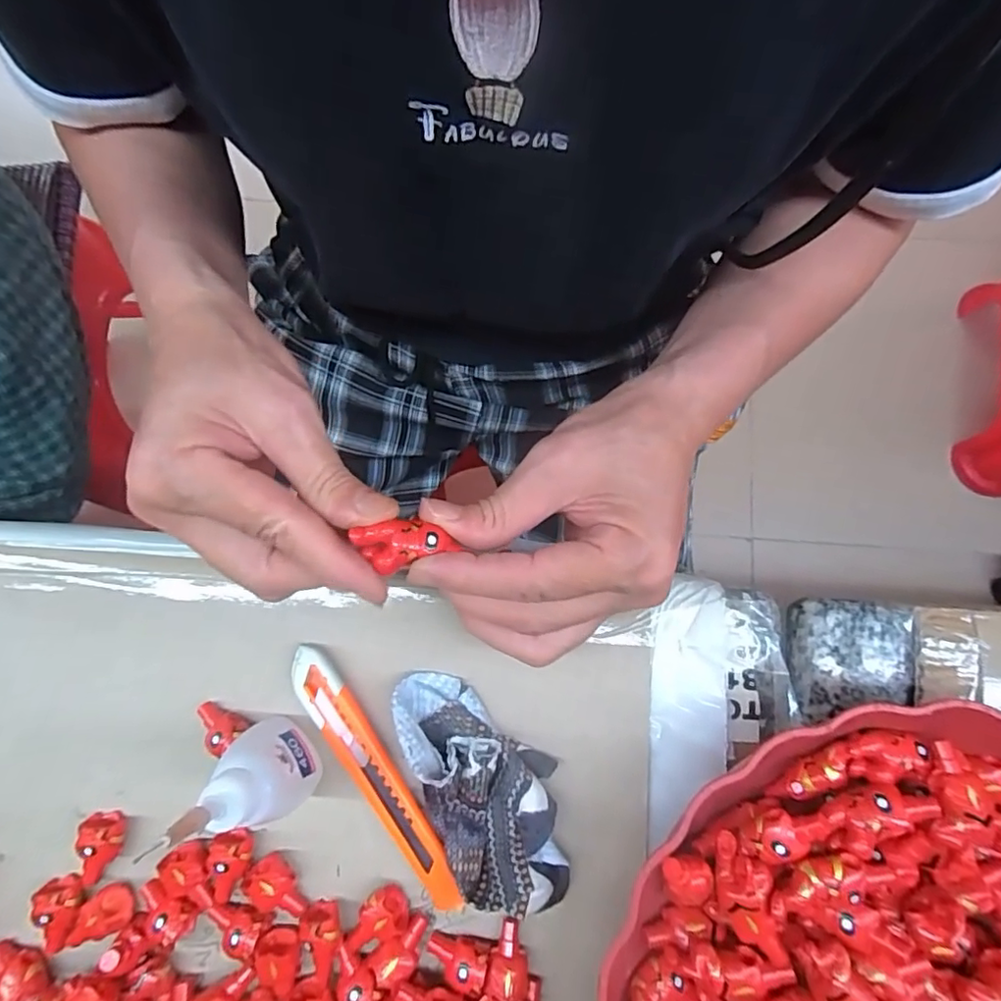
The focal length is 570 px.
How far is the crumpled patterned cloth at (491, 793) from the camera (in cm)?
22.8
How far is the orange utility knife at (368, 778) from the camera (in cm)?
23.7
